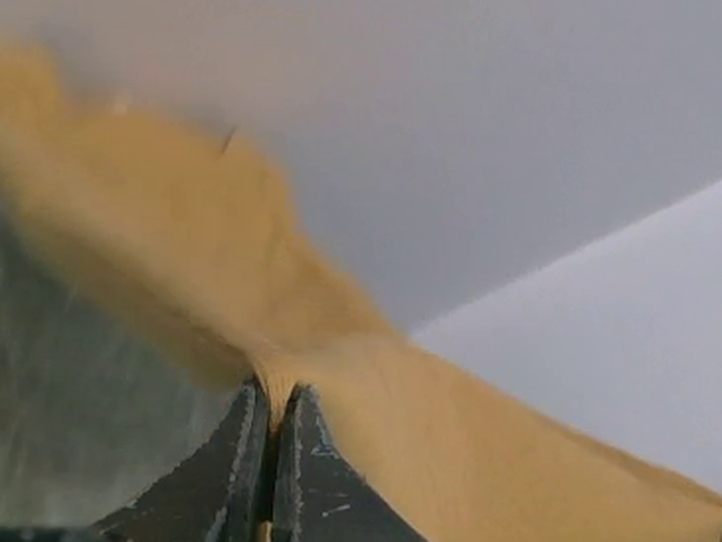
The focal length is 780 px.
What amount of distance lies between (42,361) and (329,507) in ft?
1.961

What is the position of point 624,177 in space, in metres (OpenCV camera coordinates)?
(0.268, -0.095, 0.813)

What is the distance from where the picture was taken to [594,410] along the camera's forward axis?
0.894 m

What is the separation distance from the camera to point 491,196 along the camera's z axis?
2.587ft

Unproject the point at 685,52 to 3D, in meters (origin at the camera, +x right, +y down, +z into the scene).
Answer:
(0.264, -0.178, 0.656)

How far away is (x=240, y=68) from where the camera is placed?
54.9 centimetres

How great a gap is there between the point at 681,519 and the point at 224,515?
379 millimetres

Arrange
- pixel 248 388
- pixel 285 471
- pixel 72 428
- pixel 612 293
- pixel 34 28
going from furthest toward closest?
pixel 612 293 → pixel 72 428 → pixel 34 28 → pixel 248 388 → pixel 285 471

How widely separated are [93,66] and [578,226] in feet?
1.884

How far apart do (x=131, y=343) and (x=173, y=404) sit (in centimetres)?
6.9

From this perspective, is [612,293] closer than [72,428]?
No

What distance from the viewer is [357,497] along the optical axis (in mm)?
89

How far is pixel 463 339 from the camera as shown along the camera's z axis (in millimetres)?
1026

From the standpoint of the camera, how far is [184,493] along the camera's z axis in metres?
0.088

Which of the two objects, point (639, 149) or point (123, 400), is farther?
point (639, 149)

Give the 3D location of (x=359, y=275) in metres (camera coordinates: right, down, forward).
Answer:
(-0.003, 0.007, 0.878)

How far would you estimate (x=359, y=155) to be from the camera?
673 millimetres

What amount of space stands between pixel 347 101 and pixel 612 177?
1.096ft

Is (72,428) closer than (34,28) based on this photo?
No

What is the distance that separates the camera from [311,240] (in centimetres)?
78.0

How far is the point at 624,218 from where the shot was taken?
90.1 centimetres

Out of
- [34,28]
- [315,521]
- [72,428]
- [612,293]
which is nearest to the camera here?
[315,521]

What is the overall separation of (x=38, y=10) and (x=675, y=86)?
0.521 m
